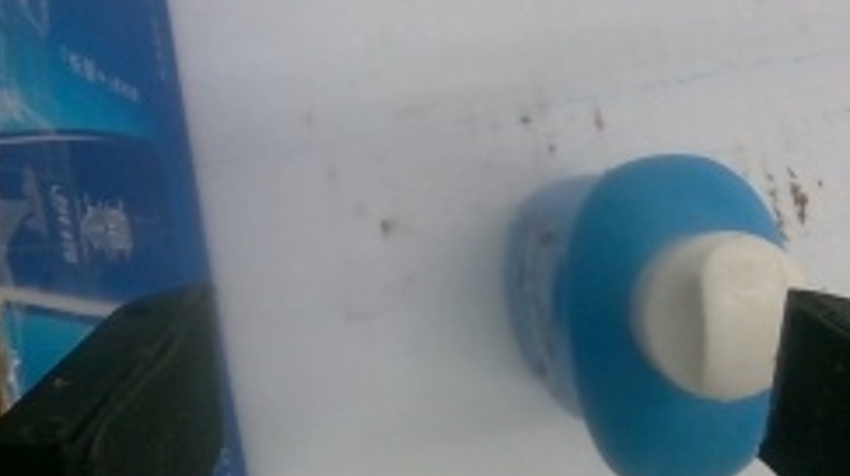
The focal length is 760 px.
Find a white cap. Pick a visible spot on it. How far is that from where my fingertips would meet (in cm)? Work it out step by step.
Where the fingertips would meet: pixel (481, 327), depth ≈ 11.4 cm
White cap: pixel (711, 309), depth ≈ 13.7 cm
Forward = object depth − fingertip depth = 13.7 − 11.4 = 2.3 cm
Right of the fingertips ≈ 4.4 cm
Down from the fingertips ≈ -0.2 cm
Total distance = √(forward² + right² + down²) = √(2.3² + 4.4² + (-0.2)²) = 5.0 cm
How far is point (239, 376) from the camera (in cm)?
33.8
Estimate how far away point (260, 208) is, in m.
0.34
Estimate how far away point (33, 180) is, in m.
0.19
